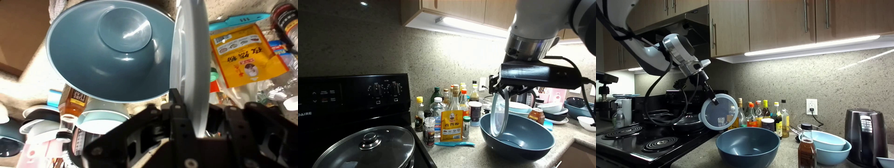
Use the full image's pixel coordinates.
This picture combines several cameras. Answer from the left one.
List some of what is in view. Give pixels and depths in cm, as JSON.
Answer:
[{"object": "lid", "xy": [196, 58], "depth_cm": 11.9}]

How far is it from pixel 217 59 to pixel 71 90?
1.355 feet

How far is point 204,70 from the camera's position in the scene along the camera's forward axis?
0.389 feet

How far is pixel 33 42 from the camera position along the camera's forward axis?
2.380 feet

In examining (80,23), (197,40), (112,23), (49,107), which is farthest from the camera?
(49,107)

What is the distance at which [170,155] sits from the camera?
84mm

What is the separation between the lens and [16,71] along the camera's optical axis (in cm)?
62.4

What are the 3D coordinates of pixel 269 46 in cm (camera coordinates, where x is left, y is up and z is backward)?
(-26.8, 8.5, -38.4)

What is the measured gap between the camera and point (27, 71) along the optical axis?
21.64 inches

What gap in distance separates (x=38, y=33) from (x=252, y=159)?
2.997ft

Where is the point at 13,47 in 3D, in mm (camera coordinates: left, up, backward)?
(526, 142, -658)

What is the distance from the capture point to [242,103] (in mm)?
379

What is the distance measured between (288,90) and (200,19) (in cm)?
36.1

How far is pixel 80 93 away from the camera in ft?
1.70

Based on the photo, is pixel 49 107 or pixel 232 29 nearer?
pixel 232 29

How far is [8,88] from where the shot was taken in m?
0.61

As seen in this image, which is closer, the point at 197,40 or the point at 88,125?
the point at 197,40

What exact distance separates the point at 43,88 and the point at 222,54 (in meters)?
0.61
